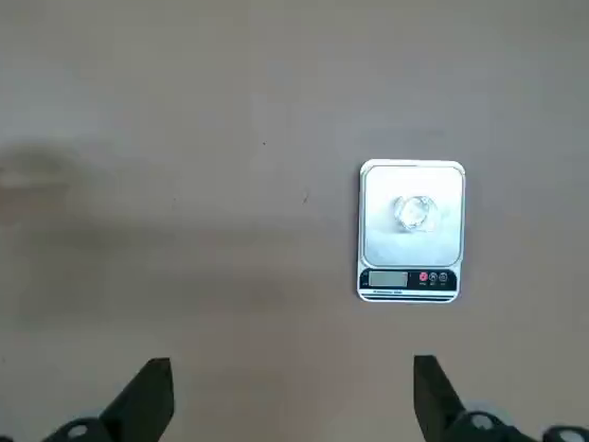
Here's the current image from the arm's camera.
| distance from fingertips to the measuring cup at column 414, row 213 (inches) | 17.1 |
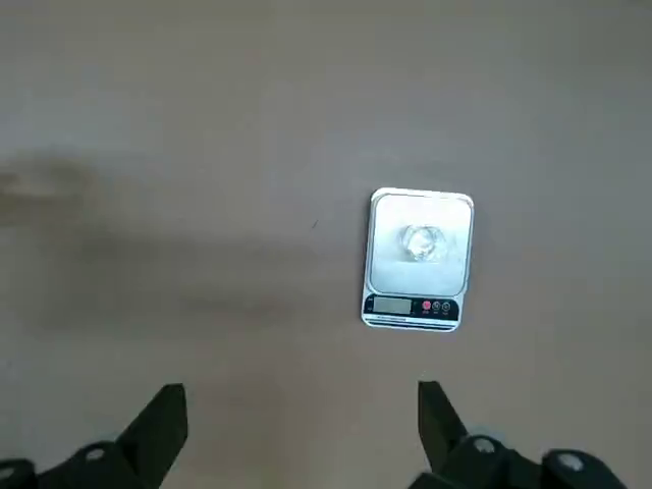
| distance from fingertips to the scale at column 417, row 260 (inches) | 16.6 |
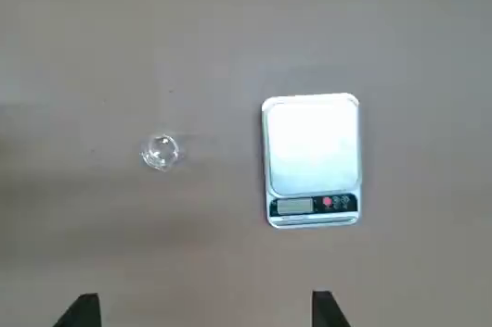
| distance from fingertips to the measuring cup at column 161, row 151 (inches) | 17.0 |
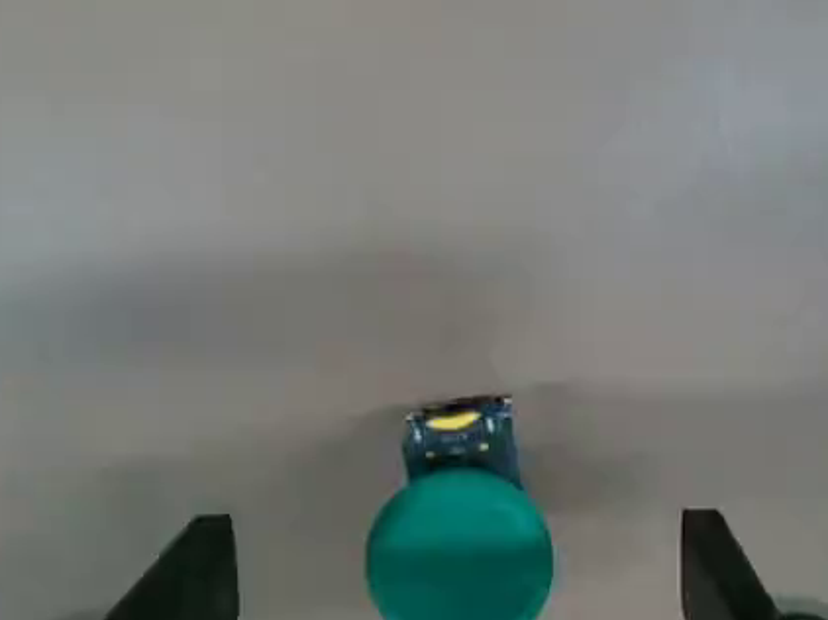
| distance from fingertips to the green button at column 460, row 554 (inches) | 0.3 |
